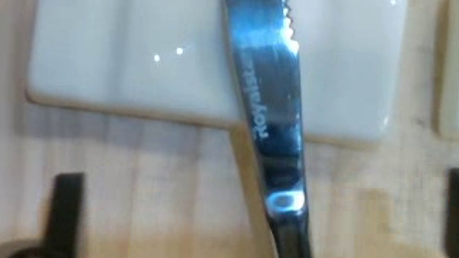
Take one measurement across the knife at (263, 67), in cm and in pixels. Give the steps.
True span ≈ 1.8 cm
Edge pixels: (235, 73), (299, 61)
Span in pixels = √((299 - 235)² + (73 - 61)²) = 65 px
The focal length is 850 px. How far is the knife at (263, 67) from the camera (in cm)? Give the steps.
Distance from the camera = focal length × true span / span in pixels = 850 × 1.8 / 65 = 23.5 cm
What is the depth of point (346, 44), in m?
0.24
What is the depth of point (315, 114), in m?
0.24
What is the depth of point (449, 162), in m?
0.24
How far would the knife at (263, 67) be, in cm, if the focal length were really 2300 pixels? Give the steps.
Distance from the camera = focal length × true span / span in pixels = 2300 × 1.8 / 65 = 63.7 cm
